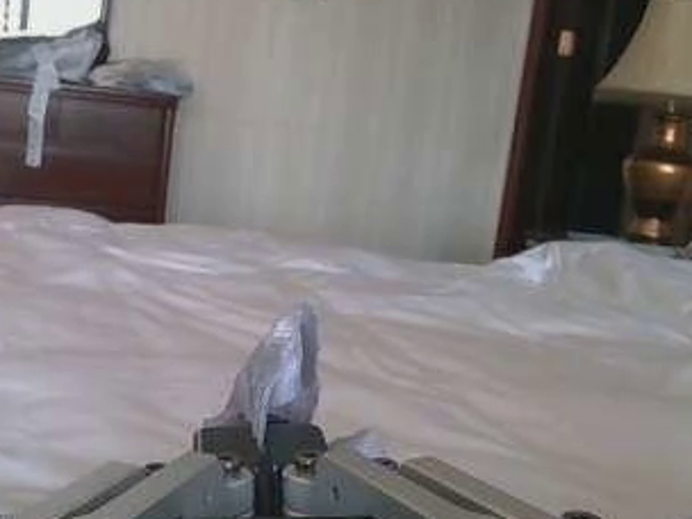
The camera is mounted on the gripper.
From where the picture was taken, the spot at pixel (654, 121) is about 9.4 ft away.
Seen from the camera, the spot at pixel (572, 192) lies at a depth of 13.4 ft.
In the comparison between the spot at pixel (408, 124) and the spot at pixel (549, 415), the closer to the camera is the spot at pixel (549, 415).
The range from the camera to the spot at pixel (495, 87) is 13.3 ft.
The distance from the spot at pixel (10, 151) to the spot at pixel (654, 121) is 6.8 ft.
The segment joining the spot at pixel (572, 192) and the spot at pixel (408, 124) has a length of 2.5 ft.
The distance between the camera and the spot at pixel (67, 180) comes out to 10.0 ft.
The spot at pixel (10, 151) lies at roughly 9.7 ft from the camera.
